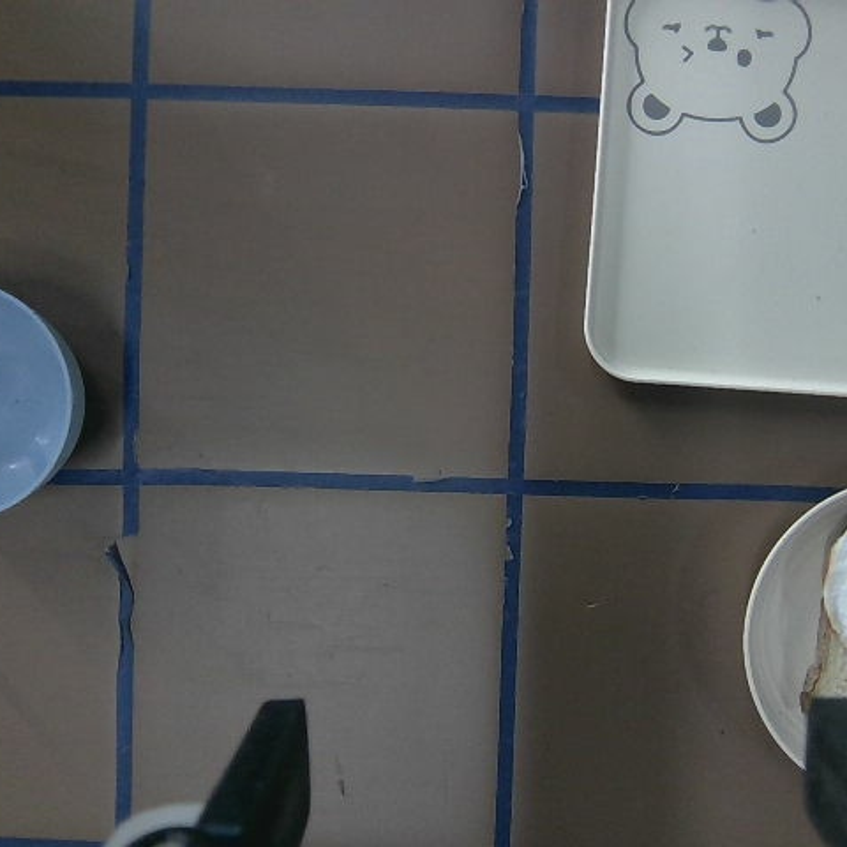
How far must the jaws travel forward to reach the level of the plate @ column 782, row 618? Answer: About 0.34 meters along the axis.
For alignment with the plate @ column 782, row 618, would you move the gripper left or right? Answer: Going by the photo, right.
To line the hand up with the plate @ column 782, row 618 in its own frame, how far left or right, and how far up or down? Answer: Move the gripper 0.17 meters right and 0.10 meters down.
